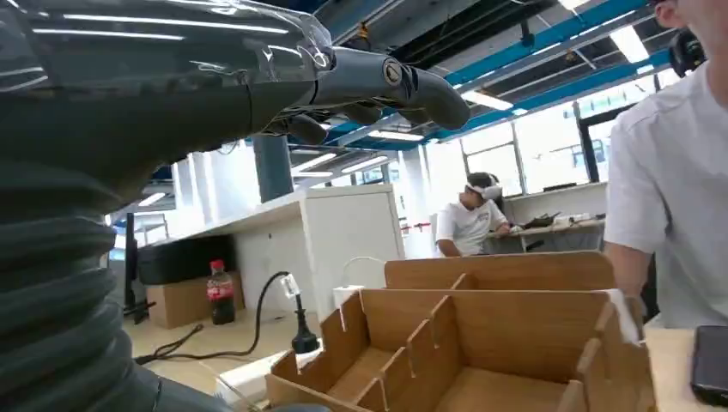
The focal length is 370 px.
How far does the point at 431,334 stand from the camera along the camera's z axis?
0.225 metres

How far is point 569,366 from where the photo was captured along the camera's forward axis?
195 mm

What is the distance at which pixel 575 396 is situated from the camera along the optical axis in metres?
0.134

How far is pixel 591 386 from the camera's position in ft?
0.465

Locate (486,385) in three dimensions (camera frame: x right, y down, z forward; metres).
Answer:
(0.070, 0.107, 0.219)

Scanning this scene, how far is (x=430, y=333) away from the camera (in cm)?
22.5

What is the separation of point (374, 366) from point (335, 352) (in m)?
0.033

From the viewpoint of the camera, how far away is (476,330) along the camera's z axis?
0.231 metres

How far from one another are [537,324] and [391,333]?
12.1cm

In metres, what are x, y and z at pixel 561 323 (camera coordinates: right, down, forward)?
(0.102, 0.061, 0.194)

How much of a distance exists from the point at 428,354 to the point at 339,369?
3.75 inches

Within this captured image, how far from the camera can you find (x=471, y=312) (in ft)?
0.756

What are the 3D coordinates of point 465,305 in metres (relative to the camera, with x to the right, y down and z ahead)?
(0.060, 0.062, 0.233)

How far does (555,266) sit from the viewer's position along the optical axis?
0.214 meters

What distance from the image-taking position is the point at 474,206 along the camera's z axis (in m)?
2.554
